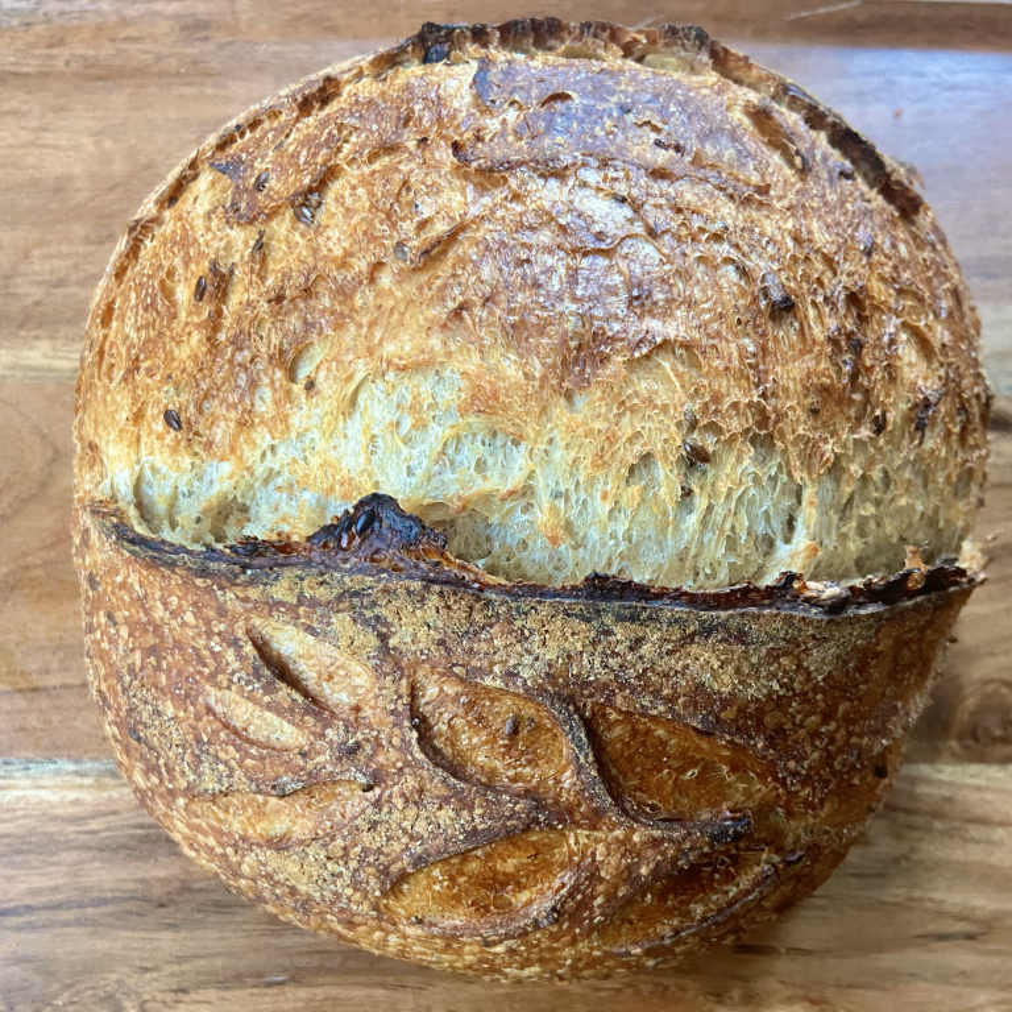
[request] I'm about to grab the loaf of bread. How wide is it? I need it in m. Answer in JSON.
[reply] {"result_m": 0.213}
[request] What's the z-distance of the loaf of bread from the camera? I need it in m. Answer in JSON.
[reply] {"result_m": 0.311}
